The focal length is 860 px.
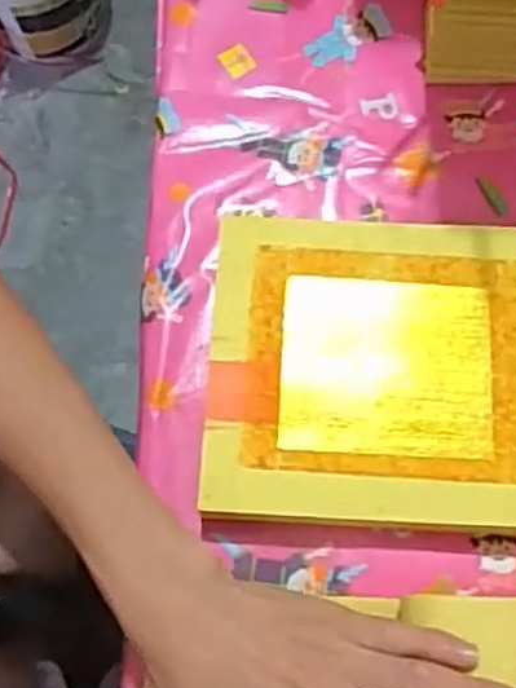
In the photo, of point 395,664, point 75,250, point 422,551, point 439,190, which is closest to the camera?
point 395,664

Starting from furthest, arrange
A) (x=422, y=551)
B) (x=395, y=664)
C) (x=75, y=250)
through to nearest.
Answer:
(x=75, y=250) → (x=422, y=551) → (x=395, y=664)

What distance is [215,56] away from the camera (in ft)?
1.752

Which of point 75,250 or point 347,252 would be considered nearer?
point 347,252

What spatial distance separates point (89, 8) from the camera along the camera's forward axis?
4.331 feet

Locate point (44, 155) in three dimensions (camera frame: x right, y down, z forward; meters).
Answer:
(-0.346, -0.306, 1.380)

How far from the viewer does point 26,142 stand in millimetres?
1380

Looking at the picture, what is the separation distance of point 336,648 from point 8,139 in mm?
1185

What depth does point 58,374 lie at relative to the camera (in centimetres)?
40.1

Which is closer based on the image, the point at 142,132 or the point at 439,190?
the point at 439,190

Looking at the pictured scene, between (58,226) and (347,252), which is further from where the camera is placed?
(58,226)

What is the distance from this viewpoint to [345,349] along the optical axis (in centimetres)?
45.1

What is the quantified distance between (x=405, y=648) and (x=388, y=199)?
0.249 metres

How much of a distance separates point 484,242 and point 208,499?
0.202 m

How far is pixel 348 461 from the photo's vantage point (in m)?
0.437

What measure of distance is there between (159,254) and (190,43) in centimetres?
14.4

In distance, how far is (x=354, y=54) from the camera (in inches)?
21.01

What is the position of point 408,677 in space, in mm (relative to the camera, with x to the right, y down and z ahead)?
(64, 142, 375)

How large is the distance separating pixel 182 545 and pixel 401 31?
1.137ft

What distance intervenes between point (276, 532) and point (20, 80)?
116.5 cm

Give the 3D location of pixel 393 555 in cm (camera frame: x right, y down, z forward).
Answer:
(7.0, 10.9, 45.1)

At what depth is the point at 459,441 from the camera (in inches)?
17.28

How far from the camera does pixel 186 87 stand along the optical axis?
0.532 metres
